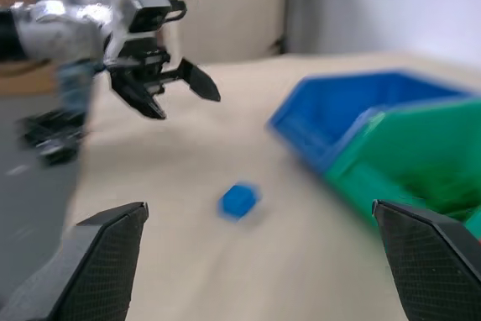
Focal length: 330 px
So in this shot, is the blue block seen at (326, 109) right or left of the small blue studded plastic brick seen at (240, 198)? Right.
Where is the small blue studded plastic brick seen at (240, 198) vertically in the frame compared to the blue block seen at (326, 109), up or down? Down.
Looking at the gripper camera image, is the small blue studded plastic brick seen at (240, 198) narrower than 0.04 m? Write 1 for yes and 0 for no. 1
